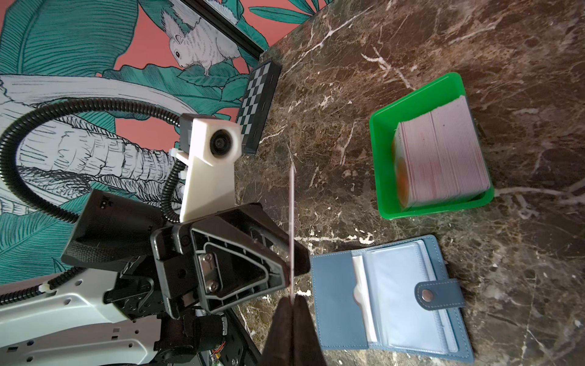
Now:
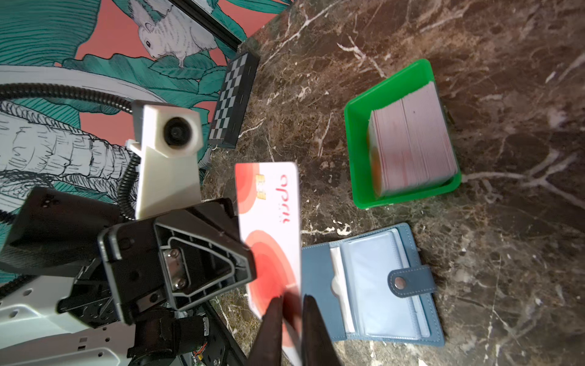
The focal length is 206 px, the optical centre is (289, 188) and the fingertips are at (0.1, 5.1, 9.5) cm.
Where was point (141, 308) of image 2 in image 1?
[185, 303]
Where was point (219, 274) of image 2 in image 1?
[252, 279]
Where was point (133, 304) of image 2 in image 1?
[179, 299]
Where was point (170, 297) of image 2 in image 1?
[203, 299]
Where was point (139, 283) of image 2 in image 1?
[185, 280]
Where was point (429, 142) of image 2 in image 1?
[459, 155]
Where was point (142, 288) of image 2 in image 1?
[187, 285]
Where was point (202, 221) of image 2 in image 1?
[235, 228]
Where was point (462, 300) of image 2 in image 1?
[493, 317]
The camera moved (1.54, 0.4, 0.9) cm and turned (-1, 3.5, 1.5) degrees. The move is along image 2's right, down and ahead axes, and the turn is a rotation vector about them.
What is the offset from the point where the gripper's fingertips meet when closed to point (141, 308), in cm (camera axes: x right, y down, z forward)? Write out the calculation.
Same point in image 1: (185, 303)
Lens distortion: small
Corrected for the turn = (185, 303) rotated by (1, -3.5, -1.5) degrees = (173, 305)
Shift in x = 173 - 141 = 32 px
Pixels from centre = 173 - 289 = -116 px
Depth = (focal length · move right - pixels from centre · move ahead) / shift = (206 · 1.54 - (-116) · 0.9) / 32 = (317.24 - (-104.4)) / 32 = 421.64 / 32 = 13.2 cm
Right of the camera ≈ -9.5 cm
Down from the camera ≈ 7.2 cm
From the fingertips = (right, down, depth) - fingertips = (-9.5, 7.2, 13.2) - (0.1, 5.1, 9.5) = (-9.6, 2.1, 3.7) cm
Between the fingers? no
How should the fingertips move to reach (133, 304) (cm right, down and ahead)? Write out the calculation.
Same point in image 1: (179, 299)
Lens distortion: small
Corrected for the turn = (179, 299) rotated by (1, -3.5, -1.5) degrees = (166, 301)
Shift in x = 166 - 133 = 33 px
Pixels from centre = 166 - 289 = -123 px
Depth = (focal length · move right - pixels from centre · move ahead) / shift = (206 · 1.54 - (-123) · 0.9) / 33 = (317.24 - (-110.7)) / 33 = 427.94 / 33 = 13.0 cm
Right of the camera ≈ -9.9 cm
Down from the camera ≈ 6.9 cm
From the fingertips = (right, down, depth) - fingertips = (-9.9, 6.9, 13.0) - (0.1, 5.1, 9.5) = (-10.0, 1.8, 3.5) cm
Between the fingers? no
